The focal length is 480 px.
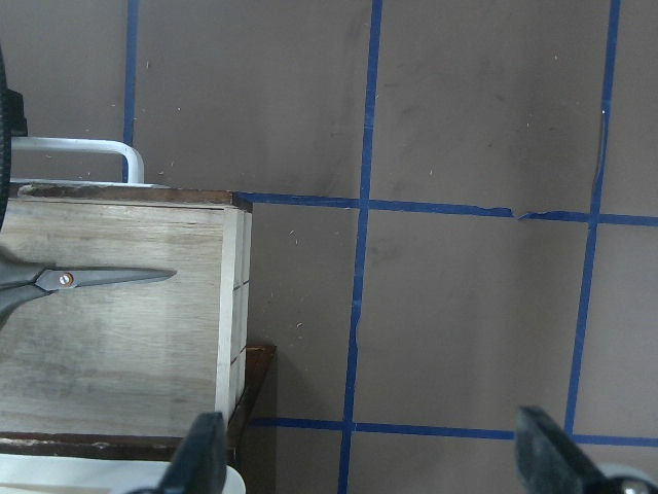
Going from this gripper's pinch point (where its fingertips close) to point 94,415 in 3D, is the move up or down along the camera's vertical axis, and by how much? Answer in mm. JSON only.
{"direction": "down", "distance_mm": 75}

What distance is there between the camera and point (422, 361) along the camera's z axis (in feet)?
1.67

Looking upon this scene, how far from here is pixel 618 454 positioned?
519mm

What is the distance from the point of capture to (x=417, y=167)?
48.8 centimetres

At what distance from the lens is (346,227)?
19.44 inches

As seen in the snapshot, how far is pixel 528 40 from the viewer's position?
0.47 metres

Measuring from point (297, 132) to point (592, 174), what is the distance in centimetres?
30.5

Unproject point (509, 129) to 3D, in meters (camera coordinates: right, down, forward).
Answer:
(0.182, -0.121, 0.484)

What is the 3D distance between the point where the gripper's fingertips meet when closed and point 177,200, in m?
0.21

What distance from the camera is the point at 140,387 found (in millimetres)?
379

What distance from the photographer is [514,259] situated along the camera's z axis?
49.8 centimetres

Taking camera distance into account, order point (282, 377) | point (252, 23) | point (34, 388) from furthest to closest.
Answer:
point (282, 377) > point (252, 23) > point (34, 388)

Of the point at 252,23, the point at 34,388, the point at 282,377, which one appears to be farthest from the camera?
the point at 282,377

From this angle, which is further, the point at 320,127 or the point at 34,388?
the point at 320,127

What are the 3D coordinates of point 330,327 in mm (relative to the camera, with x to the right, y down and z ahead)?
(0, 83, 504)

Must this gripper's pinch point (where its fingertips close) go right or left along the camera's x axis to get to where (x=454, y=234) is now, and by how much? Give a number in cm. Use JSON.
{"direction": "right", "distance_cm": 11.7}

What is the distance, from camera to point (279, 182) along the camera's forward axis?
0.49m

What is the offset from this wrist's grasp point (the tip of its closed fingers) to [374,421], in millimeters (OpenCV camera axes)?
(36, 128, 354)

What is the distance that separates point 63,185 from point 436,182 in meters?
0.34

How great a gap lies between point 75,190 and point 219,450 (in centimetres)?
23.9

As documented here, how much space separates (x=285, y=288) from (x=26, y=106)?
1.052ft

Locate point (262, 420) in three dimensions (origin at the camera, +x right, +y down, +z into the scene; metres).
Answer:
(-0.073, 0.185, 0.514)

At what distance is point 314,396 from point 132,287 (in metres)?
0.23

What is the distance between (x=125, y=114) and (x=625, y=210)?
0.52m

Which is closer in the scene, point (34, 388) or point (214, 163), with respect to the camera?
point (34, 388)

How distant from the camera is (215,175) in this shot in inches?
19.23

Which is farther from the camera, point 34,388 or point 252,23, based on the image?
point 252,23
